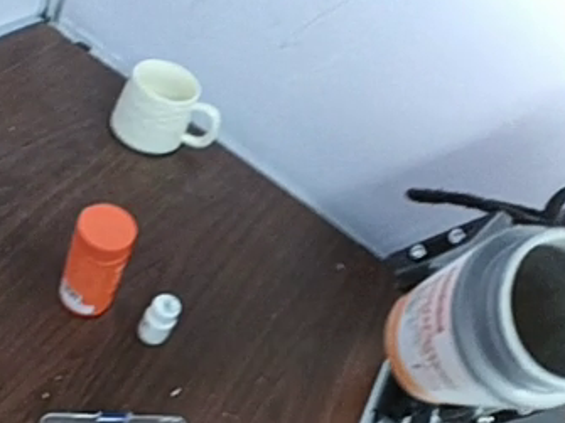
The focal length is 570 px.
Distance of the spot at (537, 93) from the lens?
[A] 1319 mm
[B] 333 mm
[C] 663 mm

C

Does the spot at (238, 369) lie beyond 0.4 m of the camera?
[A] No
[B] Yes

B

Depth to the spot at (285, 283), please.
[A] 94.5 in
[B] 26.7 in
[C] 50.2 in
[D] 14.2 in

B

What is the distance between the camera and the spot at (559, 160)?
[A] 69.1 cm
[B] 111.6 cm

A

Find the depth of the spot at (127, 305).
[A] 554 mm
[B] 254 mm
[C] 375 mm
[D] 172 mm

A

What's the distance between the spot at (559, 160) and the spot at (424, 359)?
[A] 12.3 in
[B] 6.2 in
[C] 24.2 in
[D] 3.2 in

C

